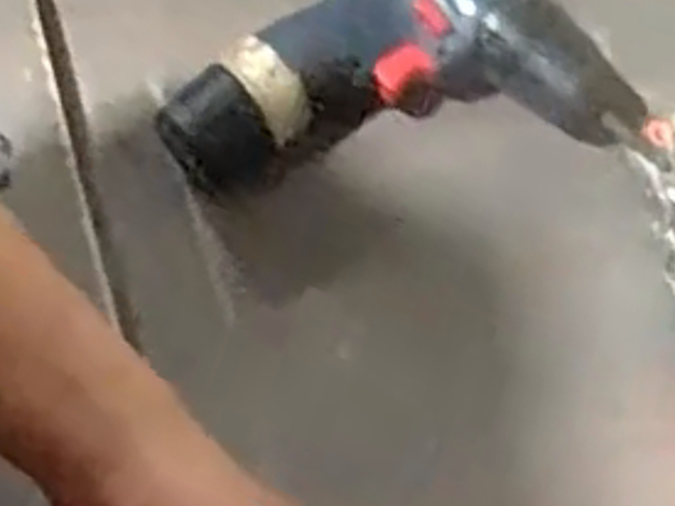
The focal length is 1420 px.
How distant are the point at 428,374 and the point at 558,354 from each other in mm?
62

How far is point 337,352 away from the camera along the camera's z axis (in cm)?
67.4

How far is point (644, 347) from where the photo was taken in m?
0.656

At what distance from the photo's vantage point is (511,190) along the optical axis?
693 millimetres

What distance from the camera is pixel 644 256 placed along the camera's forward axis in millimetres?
671

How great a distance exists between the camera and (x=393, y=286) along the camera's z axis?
2.242 ft

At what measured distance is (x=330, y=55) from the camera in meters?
0.693

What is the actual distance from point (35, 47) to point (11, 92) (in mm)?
25

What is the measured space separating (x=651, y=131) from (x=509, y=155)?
7.0cm

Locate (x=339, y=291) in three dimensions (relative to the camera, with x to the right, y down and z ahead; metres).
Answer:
(0.001, 0.018, 0.683)

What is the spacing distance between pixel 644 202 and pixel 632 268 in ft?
0.117

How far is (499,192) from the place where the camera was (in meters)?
0.694

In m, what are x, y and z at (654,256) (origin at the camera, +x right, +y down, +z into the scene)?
(0.150, 0.002, 0.671)

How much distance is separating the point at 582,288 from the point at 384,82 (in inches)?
5.48

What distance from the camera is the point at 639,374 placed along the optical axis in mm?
653

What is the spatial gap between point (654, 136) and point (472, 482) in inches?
7.54

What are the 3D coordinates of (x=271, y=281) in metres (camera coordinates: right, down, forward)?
(-0.032, 0.014, 0.684)

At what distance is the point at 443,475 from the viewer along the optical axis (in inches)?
25.53
